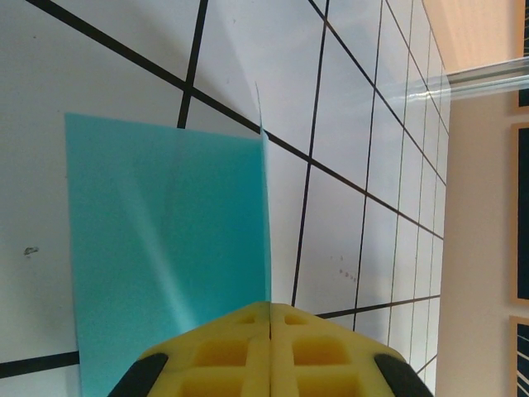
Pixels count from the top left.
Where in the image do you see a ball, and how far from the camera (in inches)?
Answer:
can't see any ball
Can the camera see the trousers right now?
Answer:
no
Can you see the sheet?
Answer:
yes
